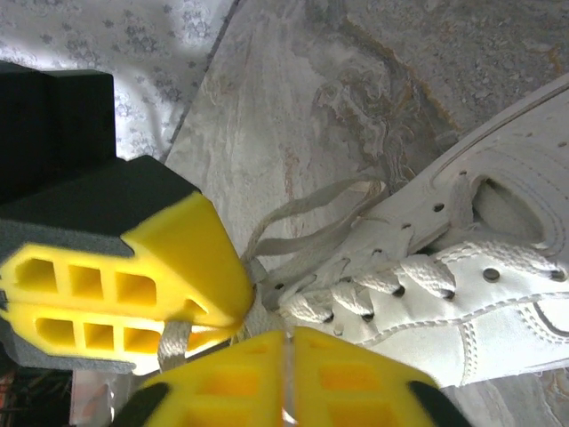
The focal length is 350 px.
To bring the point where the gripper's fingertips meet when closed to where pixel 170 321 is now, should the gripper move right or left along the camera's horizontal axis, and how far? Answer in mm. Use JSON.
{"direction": "left", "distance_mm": 34}

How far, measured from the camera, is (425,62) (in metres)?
0.22

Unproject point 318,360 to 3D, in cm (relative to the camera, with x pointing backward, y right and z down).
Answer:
(-7.2, 0.7, 3.1)

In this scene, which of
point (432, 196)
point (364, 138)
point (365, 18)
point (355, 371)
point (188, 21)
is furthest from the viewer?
point (188, 21)

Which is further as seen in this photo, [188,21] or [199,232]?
[188,21]

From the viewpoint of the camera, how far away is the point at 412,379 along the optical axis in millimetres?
64

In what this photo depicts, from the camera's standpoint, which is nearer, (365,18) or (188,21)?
(365,18)

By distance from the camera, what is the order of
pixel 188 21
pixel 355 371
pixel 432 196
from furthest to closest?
pixel 188 21 → pixel 432 196 → pixel 355 371

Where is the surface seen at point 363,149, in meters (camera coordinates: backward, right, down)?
(-0.242, 0.054, -0.045)

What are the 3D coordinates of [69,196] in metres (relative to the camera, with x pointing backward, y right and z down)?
(-0.094, -0.059, -0.005)

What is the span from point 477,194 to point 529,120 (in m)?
0.03

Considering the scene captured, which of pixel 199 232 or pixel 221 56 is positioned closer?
pixel 199 232

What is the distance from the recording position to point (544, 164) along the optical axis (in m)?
0.10

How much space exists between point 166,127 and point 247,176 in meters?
0.34

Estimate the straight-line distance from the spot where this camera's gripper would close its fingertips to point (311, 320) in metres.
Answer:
0.02

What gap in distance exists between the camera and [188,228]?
0.10 m

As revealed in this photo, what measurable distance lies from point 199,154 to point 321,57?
245 millimetres

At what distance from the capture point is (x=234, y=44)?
1.570 ft

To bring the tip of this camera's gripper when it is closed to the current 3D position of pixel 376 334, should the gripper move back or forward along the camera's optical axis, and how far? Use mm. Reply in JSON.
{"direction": "forward", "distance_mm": 17}

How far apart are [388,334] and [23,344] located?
112 mm

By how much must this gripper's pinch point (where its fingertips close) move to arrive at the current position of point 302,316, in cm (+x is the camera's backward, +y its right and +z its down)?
(-2.1, 0.5, -0.2)

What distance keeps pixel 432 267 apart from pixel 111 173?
0.10m

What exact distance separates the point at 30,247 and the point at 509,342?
133mm

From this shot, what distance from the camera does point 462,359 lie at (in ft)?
0.35

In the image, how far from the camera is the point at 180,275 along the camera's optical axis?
3.57 inches

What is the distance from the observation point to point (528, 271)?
8.7 centimetres

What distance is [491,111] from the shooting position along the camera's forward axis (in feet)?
0.58
